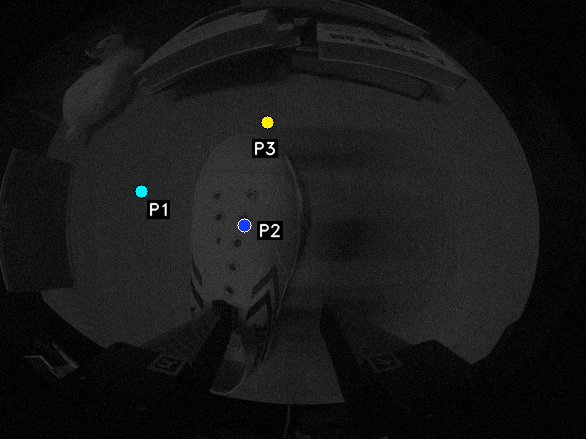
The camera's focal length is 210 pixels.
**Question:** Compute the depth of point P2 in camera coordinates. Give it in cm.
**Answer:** 13.8 cm

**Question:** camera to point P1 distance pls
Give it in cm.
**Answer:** 20.5 cm

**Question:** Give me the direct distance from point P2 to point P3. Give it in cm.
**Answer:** 13.2 cm

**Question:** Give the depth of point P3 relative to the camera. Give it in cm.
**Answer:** 19.6 cm

